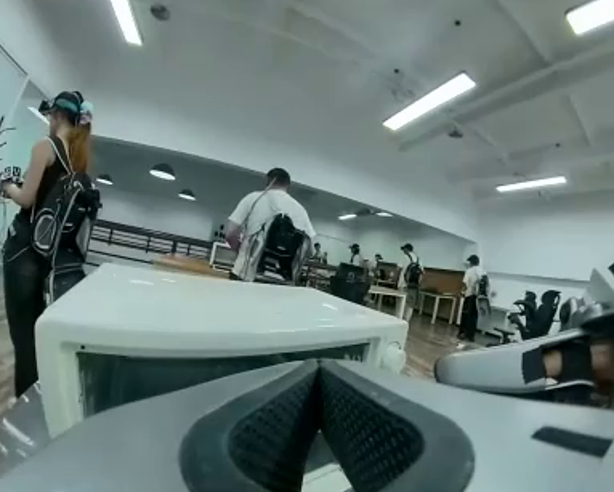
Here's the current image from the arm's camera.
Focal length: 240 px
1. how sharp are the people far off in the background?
they're rather soft and lacking in fine detail.
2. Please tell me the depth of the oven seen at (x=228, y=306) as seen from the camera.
0.26 m
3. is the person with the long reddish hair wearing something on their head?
yes, they have some kind of headgear on.
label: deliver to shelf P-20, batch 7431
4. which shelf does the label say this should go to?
shelf P-20
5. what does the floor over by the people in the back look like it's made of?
it looks like wood or a wood-look material.
